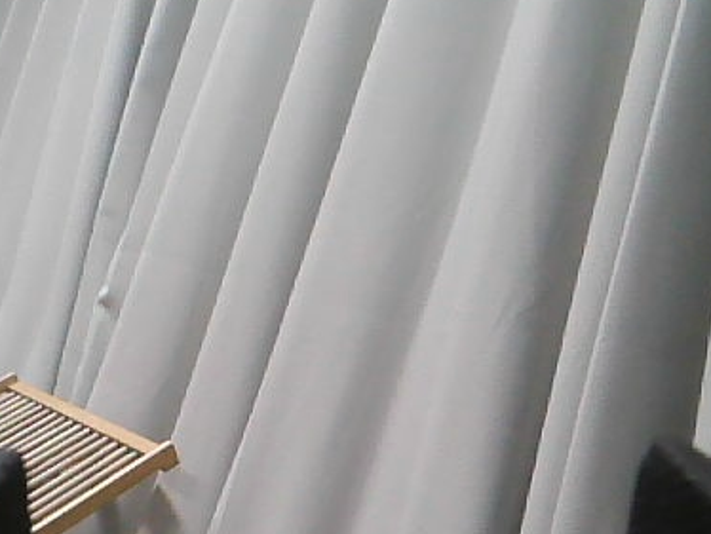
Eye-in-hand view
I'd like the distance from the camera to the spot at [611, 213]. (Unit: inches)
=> 27.0 inches.
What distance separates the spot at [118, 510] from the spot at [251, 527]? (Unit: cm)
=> 25.8 centimeters.
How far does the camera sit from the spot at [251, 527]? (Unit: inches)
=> 34.2 inches.
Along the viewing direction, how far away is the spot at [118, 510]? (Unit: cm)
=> 105.8 centimeters.
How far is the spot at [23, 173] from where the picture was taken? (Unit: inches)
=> 62.2 inches.
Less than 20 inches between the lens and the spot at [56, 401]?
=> No.
